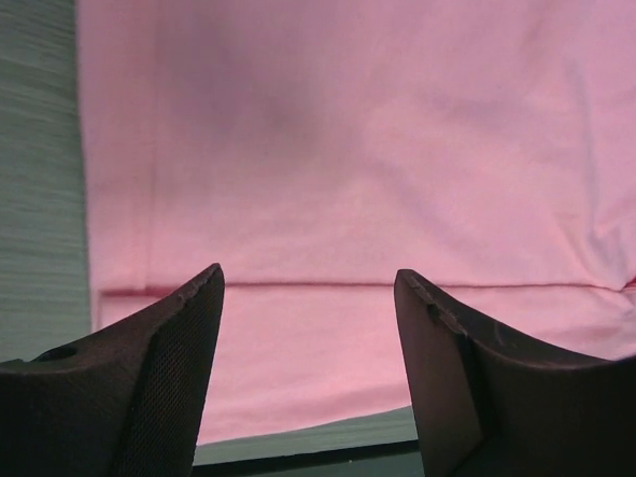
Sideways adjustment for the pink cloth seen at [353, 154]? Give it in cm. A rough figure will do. 2 cm to the right.
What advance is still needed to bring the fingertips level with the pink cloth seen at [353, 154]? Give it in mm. Looks like 62 mm.
